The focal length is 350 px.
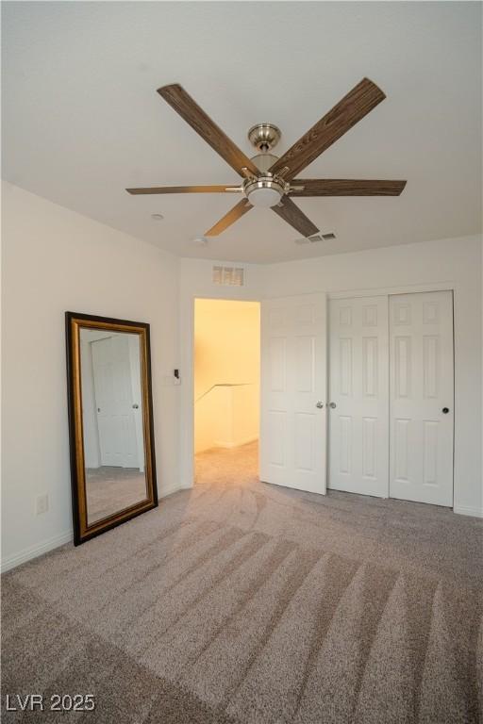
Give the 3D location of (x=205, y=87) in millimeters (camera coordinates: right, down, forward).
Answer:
(-161, -1220, 1538)

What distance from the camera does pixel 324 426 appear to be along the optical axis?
3.68 meters

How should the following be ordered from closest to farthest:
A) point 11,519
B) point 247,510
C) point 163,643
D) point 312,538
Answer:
point 163,643, point 11,519, point 312,538, point 247,510

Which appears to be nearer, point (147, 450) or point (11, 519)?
point (11, 519)

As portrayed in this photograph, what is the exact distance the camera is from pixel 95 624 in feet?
5.98

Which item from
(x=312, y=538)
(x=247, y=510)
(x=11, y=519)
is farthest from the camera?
(x=247, y=510)

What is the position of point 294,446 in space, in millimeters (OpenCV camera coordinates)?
(598, 947, 3889)

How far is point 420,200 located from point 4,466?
3.45 m

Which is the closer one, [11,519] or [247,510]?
[11,519]

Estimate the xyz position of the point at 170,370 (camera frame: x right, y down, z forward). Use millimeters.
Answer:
(-775, 98, 3773)

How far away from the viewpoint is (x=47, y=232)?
257 centimetres

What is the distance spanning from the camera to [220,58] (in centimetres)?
139

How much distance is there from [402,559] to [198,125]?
2856 millimetres

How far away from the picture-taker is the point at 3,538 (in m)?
2.29

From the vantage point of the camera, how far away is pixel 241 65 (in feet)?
4.67

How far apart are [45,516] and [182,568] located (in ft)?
3.60

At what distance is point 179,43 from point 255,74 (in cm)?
32

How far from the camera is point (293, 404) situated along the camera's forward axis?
390 cm

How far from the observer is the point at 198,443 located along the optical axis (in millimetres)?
5754

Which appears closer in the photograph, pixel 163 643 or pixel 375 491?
pixel 163 643

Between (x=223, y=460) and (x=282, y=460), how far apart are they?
137 centimetres

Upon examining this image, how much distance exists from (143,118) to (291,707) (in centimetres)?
272

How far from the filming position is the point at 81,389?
2.75m
